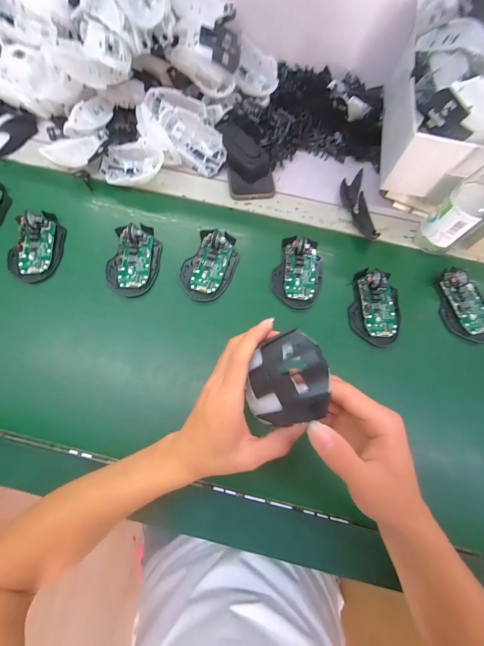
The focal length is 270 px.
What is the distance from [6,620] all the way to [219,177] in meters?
0.58

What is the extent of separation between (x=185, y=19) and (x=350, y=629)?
104.2 centimetres

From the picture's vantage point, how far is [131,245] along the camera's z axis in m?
0.41

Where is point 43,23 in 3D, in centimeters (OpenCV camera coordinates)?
(-31.8, -47.9, 43.5)

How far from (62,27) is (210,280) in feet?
1.65

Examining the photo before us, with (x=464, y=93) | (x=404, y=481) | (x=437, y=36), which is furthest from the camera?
(x=437, y=36)

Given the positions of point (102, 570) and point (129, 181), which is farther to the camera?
point (102, 570)

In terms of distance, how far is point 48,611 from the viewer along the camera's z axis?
2.853 ft

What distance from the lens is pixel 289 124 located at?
475mm

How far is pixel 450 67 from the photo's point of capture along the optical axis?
1.138 ft

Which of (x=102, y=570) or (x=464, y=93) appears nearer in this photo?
(x=464, y=93)

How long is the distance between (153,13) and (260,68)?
0.19m

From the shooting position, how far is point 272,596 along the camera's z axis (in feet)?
1.04

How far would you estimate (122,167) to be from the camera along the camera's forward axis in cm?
46.4

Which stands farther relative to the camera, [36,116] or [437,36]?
[36,116]

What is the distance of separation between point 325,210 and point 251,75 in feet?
0.91

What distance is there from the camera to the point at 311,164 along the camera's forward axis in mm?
495

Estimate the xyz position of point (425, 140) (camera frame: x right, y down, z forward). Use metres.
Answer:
(0.230, -0.229, 0.340)

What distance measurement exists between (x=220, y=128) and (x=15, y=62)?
0.35 m

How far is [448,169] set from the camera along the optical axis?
37.0 cm

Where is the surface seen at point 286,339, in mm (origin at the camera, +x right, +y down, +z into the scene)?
(36, 13, 219)

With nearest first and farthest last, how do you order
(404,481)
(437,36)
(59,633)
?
(404,481)
(437,36)
(59,633)

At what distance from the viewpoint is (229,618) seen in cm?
26.8
